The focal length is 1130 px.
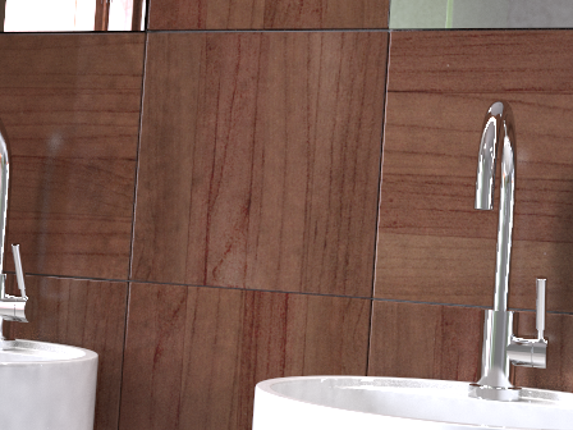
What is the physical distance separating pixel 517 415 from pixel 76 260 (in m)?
0.60

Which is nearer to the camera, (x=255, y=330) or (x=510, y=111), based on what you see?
(x=510, y=111)

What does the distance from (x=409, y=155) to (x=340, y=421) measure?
0.48 meters

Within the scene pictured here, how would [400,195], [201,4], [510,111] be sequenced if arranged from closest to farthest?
[510,111], [400,195], [201,4]

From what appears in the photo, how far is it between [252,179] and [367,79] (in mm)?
184

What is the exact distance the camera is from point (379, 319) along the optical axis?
1.33 meters

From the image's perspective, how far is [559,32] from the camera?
1.29 m

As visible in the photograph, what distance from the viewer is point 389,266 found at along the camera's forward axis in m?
1.33

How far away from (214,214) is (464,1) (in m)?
0.39

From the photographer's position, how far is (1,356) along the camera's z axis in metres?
1.39

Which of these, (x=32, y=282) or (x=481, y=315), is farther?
(x=32, y=282)

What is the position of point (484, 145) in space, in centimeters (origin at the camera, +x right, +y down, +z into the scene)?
(19, -7, 109)

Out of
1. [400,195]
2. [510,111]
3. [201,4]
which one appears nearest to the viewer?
[510,111]

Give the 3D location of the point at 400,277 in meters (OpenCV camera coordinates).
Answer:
(0.13, 0.07, 1.32)

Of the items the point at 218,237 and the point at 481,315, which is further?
the point at 218,237

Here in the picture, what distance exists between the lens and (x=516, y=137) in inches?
47.9

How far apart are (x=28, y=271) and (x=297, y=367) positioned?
0.39 m

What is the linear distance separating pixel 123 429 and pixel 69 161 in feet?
1.15

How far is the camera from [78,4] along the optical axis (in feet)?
4.84

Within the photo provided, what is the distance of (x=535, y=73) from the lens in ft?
4.24

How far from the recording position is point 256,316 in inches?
54.1

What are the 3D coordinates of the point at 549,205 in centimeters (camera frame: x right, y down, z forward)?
(29, -1, 128)

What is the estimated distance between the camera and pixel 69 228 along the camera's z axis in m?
1.46
